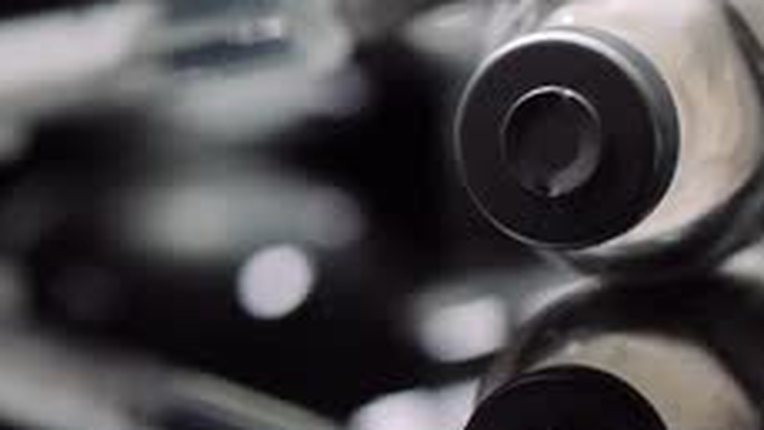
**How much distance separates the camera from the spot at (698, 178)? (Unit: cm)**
~38.3 cm.

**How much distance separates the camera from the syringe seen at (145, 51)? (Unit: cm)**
~45.1 cm.

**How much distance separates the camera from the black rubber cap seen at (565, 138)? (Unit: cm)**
~37.8 cm.

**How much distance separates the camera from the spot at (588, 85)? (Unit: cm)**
~37.4 cm.

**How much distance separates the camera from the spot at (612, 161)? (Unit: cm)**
~37.4 cm.

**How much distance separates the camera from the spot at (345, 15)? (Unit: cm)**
~43.3 cm.

